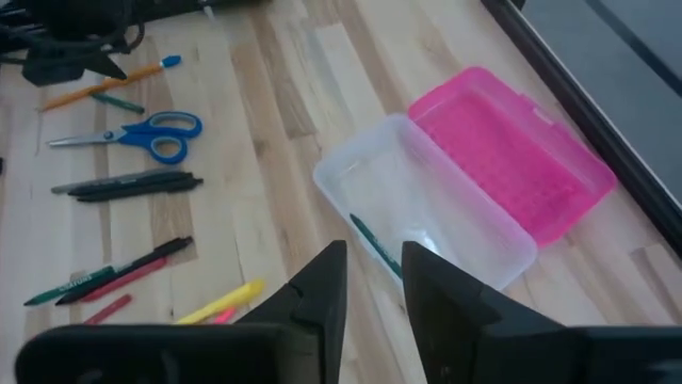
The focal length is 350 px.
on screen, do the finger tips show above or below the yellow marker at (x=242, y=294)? Above
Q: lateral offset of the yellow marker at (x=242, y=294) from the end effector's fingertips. Left by 4 in
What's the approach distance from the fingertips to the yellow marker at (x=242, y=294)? 8 in
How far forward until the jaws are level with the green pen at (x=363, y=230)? 10 in
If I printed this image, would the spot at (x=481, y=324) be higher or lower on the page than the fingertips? Lower
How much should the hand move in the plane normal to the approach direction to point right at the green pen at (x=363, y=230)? Right by 1 in; down by 4 in
